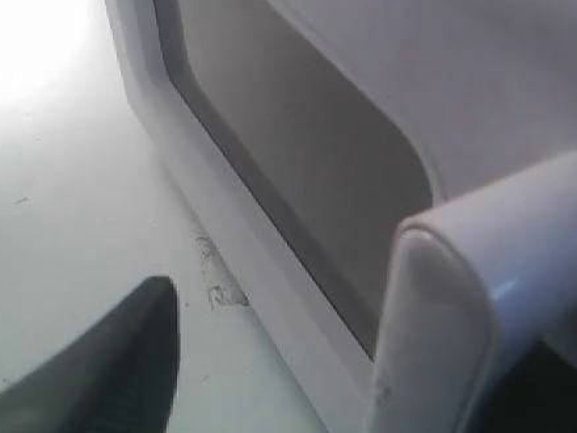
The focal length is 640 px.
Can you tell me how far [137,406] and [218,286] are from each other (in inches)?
11.16

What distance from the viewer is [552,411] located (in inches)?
3.15

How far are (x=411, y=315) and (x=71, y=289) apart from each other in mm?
307

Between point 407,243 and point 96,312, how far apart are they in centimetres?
29.9

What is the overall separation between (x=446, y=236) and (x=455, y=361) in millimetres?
20

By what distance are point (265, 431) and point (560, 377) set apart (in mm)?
243

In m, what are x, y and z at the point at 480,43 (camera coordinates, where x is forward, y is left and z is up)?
(0.106, -0.033, 0.029)

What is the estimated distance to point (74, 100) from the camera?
1.605 ft

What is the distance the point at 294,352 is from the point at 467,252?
9.09 inches

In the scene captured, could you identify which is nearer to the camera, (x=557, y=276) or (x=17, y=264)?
(x=557, y=276)

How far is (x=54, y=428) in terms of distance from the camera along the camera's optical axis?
0.072 metres

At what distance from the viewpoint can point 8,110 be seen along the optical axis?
0.480 meters

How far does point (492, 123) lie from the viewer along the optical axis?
0.110 meters

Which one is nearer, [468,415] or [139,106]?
[468,415]

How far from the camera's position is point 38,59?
1.728 feet

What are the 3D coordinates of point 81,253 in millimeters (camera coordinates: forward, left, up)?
(387, 120, -21)

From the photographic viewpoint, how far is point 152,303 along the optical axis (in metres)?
0.105

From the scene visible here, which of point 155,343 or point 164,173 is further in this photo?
point 164,173

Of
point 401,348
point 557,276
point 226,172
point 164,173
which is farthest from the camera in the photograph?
point 164,173

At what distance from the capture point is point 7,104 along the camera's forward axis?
0.485 m

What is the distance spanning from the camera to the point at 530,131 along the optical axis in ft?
0.336

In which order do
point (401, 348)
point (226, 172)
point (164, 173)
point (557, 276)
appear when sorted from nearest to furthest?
1. point (557, 276)
2. point (401, 348)
3. point (226, 172)
4. point (164, 173)

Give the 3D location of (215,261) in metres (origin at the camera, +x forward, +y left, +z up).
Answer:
(0.382, 0.042, -0.026)
